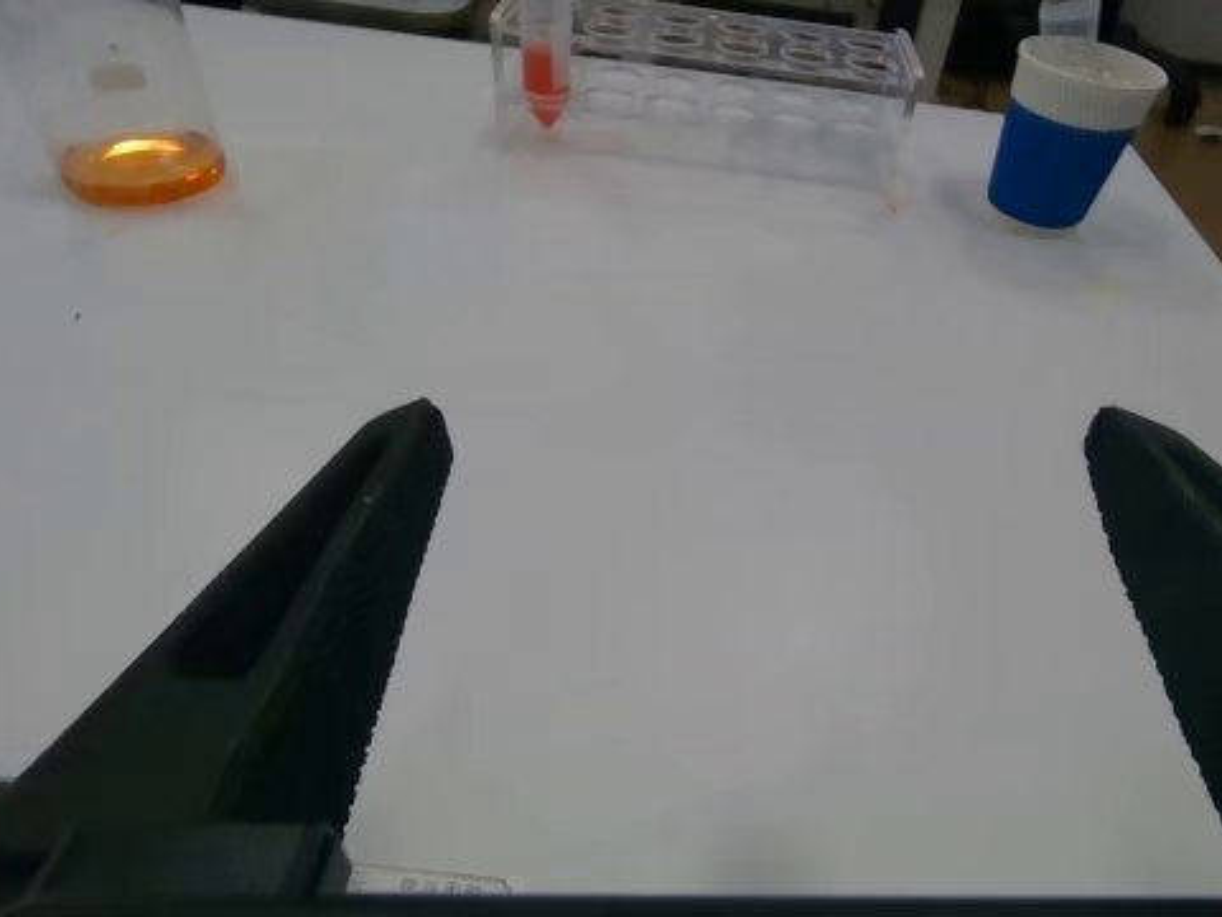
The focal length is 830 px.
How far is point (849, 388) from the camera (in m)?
0.364
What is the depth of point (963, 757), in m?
0.243
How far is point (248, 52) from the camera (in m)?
0.561
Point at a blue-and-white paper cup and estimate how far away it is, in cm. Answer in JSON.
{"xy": [1088, 87], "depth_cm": 41.6}
